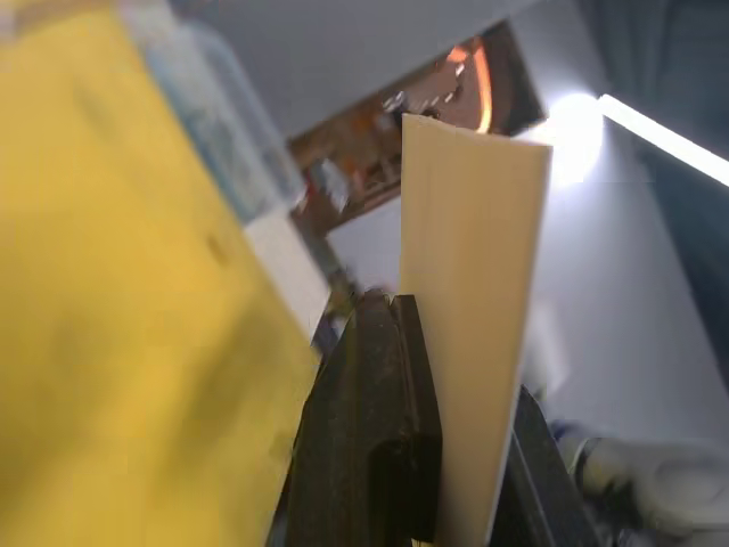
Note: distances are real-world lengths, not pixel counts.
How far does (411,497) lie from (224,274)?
33.7 cm

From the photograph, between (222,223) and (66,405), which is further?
(222,223)

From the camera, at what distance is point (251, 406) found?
0.310 metres

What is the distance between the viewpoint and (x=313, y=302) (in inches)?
23.09

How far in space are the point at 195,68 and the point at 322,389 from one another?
0.480 metres

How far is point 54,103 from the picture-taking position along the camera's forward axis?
0.265 metres

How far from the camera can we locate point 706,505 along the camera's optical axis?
25.9cm

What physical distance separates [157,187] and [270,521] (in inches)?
9.64

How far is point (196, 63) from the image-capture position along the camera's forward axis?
1.485 ft

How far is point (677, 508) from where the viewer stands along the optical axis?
264mm

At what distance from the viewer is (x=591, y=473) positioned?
311 mm

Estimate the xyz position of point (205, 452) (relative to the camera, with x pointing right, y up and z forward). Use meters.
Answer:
(-0.087, -0.096, 0.243)

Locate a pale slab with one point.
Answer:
[473, 320]

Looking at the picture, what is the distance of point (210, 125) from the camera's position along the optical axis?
0.475 m

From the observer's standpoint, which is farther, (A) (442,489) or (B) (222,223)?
(B) (222,223)

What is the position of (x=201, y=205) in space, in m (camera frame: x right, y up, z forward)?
(-0.146, 0.061, 0.396)

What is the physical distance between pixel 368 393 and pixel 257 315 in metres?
0.345
